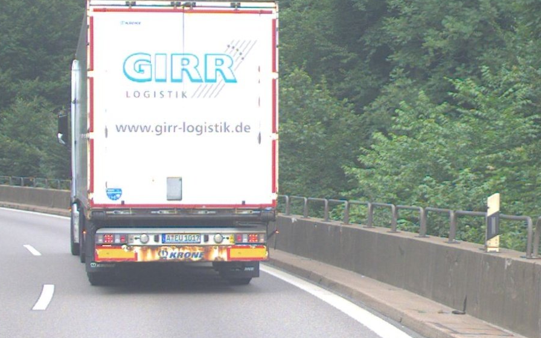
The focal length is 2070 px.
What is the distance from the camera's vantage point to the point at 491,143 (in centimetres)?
5327

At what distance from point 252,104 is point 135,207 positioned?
2.02 metres

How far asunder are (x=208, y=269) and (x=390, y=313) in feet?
17.3

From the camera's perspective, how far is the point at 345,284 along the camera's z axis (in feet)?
97.8

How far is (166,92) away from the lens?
88.2ft

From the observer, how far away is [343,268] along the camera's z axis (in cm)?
3350

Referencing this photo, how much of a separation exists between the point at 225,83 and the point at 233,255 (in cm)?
225

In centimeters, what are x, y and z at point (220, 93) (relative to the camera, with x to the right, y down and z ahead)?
(-65, -98, 2694)

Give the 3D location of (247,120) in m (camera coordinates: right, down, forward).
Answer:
(-0.30, -0.63, 27.00)

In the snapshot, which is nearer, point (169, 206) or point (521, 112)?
point (169, 206)

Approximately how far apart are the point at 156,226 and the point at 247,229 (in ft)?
3.96

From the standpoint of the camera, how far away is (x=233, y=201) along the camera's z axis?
2697 cm

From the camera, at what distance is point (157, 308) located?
25305 mm

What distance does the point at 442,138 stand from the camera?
5372 centimetres

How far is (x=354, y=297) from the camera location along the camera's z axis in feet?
89.6

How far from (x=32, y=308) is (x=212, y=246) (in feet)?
9.86

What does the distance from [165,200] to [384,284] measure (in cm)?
362

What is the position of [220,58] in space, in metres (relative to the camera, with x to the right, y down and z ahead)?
(-0.65, -1.42, 26.94)

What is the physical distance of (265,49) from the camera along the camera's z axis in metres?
27.0
